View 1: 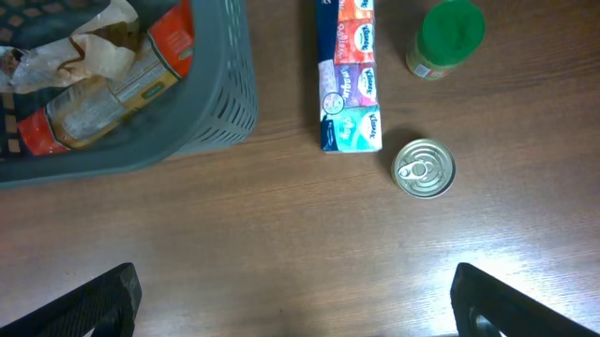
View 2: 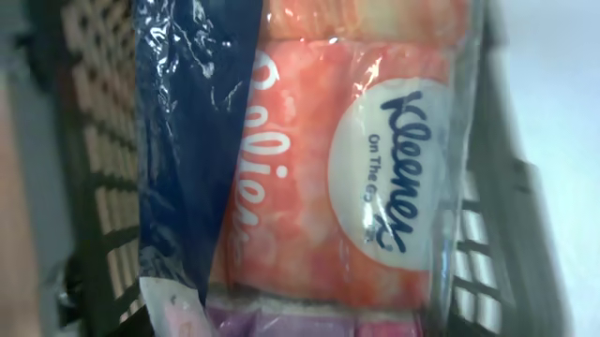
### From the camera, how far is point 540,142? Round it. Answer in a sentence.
From the lens, point 540,142 is about 14 inches away.

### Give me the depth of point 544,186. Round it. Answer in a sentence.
From the look of it, point 544,186 is 14 inches from the camera.

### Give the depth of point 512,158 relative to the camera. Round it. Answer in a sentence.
The image puts point 512,158 at a depth of 9 inches.

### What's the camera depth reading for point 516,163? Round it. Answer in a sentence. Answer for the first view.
The distance from the camera to point 516,163 is 16 inches.

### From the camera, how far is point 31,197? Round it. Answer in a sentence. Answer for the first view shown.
Relative to the camera, point 31,197 sits at a depth of 19 inches.

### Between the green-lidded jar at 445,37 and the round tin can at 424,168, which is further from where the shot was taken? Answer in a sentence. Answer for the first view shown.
Comparing how far the round tin can at 424,168 and the green-lidded jar at 445,37 are from the camera, the farther is the round tin can.

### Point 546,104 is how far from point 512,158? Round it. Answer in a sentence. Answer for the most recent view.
The Euclidean distance from point 512,158 to point 546,104 measures 7 inches.

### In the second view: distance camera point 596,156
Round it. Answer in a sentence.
The estimated depth of point 596,156 from the camera is 12 inches.

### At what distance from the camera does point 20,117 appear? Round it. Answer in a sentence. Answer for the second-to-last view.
Measured from the camera, point 20,117 is 17 inches away.

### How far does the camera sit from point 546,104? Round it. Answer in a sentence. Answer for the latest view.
The image puts point 546,104 at a depth of 13 inches.

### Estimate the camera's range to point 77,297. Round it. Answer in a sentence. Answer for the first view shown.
Relative to the camera, point 77,297 sits at a depth of 3 inches.

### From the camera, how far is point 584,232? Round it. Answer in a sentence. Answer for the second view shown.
The estimated depth of point 584,232 from the camera is 13 inches.

